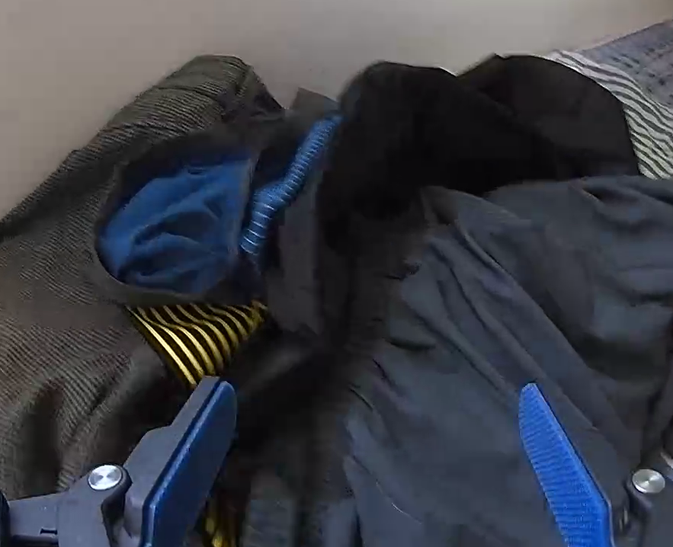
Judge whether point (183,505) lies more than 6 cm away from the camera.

Yes.

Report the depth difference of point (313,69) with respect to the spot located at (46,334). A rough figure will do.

19 cm.

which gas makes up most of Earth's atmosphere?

nitrogen

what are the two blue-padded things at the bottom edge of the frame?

gripper fingers

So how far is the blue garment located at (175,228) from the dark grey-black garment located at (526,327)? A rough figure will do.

19 cm.

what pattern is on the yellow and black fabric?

stripes

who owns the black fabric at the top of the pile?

can't tell from the photo

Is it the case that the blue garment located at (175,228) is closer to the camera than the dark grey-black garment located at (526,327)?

No.

